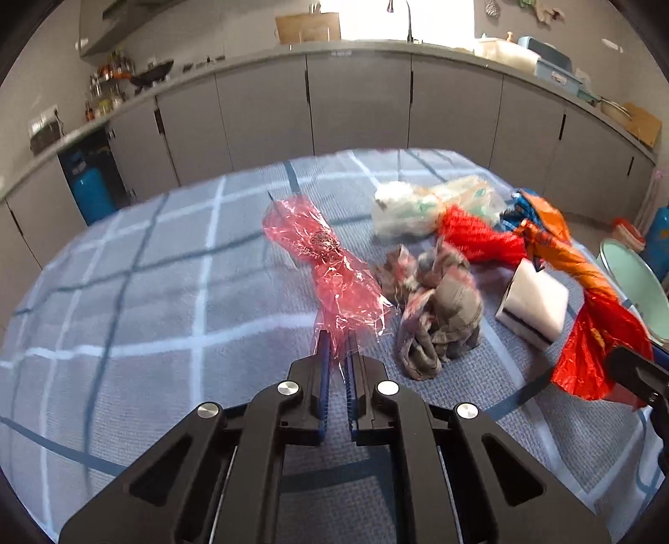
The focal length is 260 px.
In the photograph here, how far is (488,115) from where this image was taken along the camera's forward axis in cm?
83.4

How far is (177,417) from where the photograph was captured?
0.124 metres

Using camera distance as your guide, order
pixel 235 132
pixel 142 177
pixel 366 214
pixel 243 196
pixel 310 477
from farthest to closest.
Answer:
pixel 142 177 → pixel 235 132 → pixel 243 196 → pixel 366 214 → pixel 310 477

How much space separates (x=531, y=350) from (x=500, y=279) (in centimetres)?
7.3

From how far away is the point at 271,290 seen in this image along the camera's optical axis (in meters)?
0.195

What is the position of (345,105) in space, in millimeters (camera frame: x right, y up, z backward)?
(43, 707, -916)

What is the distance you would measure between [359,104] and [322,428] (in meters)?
1.133

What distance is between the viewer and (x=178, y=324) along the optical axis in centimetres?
17.7

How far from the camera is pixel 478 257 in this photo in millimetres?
203

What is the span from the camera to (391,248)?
226 millimetres

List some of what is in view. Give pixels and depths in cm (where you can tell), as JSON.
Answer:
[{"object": "white sponge block", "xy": [531, 301], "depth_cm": 14.4}, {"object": "blue checked tablecloth", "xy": [167, 301], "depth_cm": 19.3}, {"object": "red mesh net", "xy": [477, 241]}, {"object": "crumpled grey rag", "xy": [439, 318], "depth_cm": 13.1}, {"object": "clear plastic bag", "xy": [418, 205]}, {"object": "crinkled pink cellophane wrapper", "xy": [330, 268], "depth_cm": 13.5}]

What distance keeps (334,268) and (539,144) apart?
4.581ft

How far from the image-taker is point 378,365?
0.092 m

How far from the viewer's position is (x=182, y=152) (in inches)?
42.59

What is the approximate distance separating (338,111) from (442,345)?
1.086m

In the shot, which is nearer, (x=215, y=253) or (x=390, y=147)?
(x=215, y=253)

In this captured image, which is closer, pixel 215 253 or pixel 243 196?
pixel 215 253

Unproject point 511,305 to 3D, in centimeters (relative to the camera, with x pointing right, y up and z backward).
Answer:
(12.5, -2.2, -15.1)
